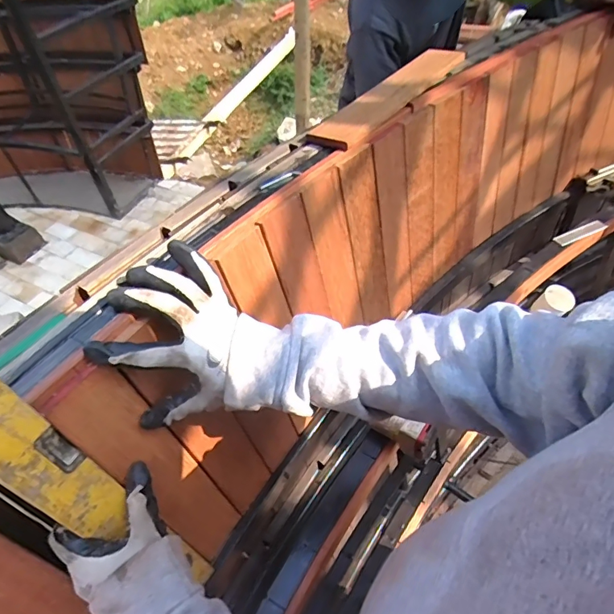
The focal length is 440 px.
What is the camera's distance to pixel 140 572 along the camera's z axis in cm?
36.6

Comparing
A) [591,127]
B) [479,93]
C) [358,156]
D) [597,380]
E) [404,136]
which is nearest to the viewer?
[597,380]

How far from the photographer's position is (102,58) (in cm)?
227.1

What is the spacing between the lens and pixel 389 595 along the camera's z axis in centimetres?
33.0

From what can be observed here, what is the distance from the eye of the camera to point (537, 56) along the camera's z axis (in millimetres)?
760

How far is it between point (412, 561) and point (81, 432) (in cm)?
28.8

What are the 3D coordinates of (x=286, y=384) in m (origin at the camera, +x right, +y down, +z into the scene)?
(-0.018, 0.070, 0.397)

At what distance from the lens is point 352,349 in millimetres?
406

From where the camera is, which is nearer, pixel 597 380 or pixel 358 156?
pixel 597 380

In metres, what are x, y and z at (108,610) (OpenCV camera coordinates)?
(-0.161, 0.247, 0.357)

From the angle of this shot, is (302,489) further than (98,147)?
No

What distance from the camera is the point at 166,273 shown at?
403mm

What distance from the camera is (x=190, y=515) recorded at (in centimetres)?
50.1

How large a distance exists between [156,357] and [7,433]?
0.114 metres

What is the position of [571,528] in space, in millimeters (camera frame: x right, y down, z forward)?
(125, 105, 208)

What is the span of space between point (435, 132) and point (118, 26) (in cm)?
225.9

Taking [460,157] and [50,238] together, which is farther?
[50,238]

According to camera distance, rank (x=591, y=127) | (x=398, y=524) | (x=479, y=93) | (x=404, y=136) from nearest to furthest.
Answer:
(x=404, y=136)
(x=479, y=93)
(x=398, y=524)
(x=591, y=127)

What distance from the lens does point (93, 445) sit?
381 mm

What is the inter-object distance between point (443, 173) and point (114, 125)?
7.485 ft

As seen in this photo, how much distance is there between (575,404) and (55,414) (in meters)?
0.390

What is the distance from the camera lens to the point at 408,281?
30.53 inches

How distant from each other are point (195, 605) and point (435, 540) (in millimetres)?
201
